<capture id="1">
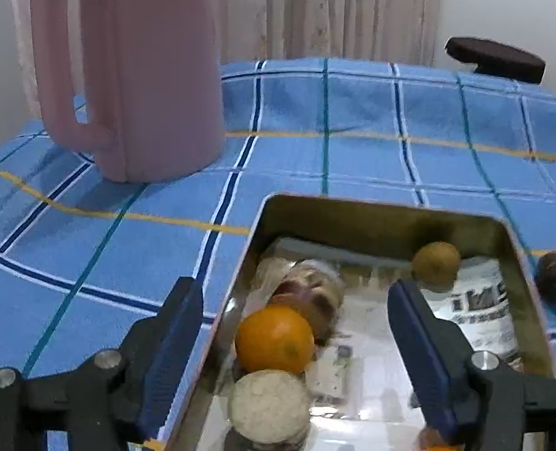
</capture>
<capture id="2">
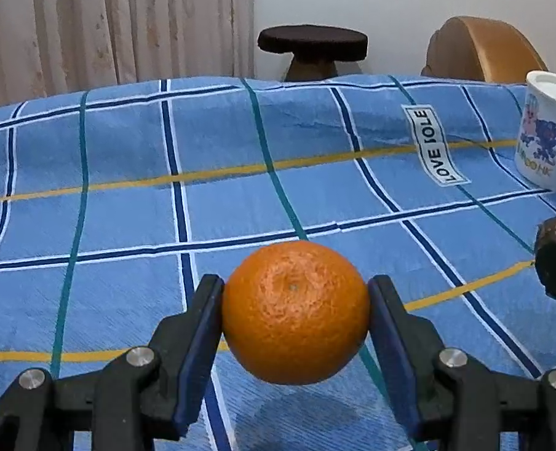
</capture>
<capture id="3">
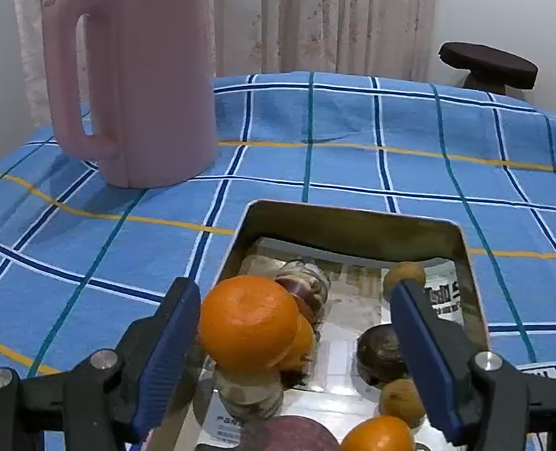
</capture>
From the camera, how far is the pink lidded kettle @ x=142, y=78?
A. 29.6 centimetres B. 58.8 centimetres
A. 29.6 centimetres
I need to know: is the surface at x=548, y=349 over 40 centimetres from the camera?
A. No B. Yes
A. No
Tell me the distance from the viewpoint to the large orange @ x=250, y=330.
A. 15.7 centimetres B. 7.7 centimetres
A. 15.7 centimetres
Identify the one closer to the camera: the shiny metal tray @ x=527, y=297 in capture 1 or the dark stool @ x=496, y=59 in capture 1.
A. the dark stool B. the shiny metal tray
B. the shiny metal tray
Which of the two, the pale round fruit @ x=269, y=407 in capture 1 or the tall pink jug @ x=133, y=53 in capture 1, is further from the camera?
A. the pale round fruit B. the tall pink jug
B. the tall pink jug
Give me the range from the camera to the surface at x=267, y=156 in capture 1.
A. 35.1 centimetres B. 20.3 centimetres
A. 35.1 centimetres
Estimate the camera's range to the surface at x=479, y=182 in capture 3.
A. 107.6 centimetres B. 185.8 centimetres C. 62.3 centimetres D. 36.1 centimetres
D. 36.1 centimetres
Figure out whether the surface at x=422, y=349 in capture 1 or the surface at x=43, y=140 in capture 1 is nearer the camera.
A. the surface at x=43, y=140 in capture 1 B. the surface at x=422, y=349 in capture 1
B. the surface at x=422, y=349 in capture 1
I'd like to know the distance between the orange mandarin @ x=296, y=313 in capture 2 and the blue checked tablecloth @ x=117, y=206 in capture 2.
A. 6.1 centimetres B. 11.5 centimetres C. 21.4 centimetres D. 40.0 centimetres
C. 21.4 centimetres
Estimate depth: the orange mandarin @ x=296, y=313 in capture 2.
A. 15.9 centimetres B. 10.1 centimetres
B. 10.1 centimetres
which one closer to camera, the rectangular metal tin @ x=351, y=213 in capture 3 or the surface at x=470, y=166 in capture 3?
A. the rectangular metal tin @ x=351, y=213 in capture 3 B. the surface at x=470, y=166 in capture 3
A. the rectangular metal tin @ x=351, y=213 in capture 3
